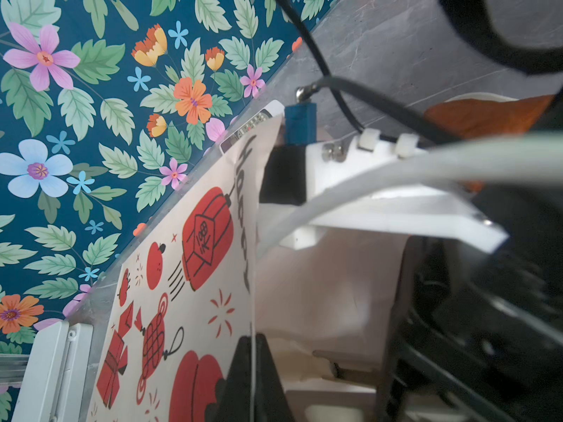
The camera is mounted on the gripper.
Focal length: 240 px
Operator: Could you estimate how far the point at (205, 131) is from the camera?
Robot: approximately 0.468 m
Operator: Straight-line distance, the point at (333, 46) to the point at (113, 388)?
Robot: approximately 0.559 m
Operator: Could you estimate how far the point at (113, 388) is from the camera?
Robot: approximately 0.190 m
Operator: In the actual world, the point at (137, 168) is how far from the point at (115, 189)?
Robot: approximately 0.053 m
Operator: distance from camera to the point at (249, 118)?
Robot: approximately 0.467 m
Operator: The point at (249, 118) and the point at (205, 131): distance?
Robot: approximately 0.093 m
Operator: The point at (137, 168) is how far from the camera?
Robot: approximately 0.408 m
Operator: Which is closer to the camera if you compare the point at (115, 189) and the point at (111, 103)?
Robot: the point at (111, 103)
